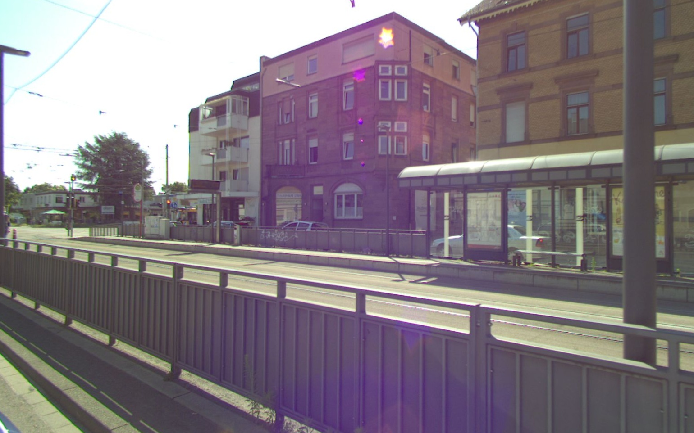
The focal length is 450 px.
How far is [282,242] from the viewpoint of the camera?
20.6m

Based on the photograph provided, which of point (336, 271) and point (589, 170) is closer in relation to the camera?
point (589, 170)

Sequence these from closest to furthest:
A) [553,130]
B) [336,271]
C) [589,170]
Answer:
1. [589,170]
2. [336,271]
3. [553,130]

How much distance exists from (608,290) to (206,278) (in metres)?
9.82

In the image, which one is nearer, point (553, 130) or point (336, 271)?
point (336, 271)

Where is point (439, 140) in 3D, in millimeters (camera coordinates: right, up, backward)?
(6742, 5396, -32499)

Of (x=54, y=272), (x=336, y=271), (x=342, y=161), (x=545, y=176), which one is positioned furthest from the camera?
(x=342, y=161)

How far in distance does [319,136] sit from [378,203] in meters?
7.47

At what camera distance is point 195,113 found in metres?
45.3

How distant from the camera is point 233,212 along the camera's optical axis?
41155mm

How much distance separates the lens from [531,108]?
22.5 m

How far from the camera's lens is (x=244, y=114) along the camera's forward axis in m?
39.3

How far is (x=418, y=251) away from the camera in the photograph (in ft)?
51.1

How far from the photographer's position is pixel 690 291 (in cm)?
858

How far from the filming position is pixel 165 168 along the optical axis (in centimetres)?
4300

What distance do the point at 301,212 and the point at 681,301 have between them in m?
28.0

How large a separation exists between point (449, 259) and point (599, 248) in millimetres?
8827

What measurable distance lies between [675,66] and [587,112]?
22596mm

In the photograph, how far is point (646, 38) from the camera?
167 centimetres

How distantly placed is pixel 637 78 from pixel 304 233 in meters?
18.1

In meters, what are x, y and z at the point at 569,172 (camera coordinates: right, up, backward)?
(5.28, 1.01, -10.49)

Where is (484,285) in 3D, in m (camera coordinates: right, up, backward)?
(3.39, -1.64, -11.03)

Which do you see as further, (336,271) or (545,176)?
(336,271)
